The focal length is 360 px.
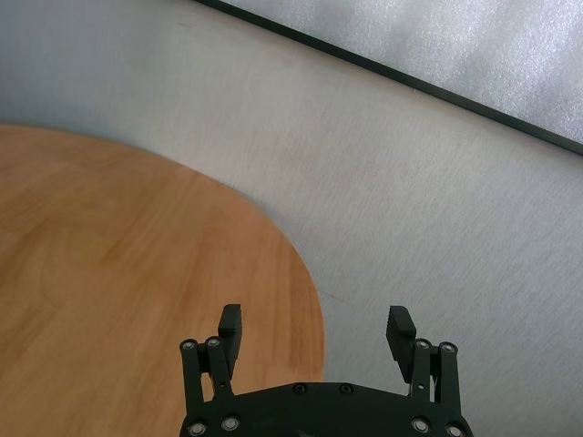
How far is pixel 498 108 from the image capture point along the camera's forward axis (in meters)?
0.427

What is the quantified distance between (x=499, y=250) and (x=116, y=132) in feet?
2.083

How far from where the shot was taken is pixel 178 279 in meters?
0.365

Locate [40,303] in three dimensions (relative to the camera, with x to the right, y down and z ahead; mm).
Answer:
(-204, 68, 289)

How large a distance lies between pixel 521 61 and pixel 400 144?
6.38 inches

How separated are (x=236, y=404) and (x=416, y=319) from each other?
0.551 m

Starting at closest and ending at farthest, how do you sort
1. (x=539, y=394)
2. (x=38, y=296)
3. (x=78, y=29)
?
(x=38, y=296)
(x=78, y=29)
(x=539, y=394)

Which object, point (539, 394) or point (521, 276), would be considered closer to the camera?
point (521, 276)

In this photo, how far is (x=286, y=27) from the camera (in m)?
0.448

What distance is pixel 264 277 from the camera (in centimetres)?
41.5

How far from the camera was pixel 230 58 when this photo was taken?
509mm

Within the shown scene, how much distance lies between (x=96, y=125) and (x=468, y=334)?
716mm

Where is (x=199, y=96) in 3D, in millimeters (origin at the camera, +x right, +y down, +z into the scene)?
(-139, -188, 543)

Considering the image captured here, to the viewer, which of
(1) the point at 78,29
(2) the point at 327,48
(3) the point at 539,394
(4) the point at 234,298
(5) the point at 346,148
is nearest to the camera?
(4) the point at 234,298

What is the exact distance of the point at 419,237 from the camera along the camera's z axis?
1.770ft

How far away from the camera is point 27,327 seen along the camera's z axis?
0.881ft

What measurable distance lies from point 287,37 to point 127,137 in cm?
32.2

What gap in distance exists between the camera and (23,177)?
42.2 cm

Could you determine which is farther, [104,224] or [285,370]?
[104,224]

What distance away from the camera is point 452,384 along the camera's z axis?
121mm

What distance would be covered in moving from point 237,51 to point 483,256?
0.462m

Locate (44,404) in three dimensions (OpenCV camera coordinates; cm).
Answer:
(-15.9, 11.8, 22.8)

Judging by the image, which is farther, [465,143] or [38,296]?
[465,143]
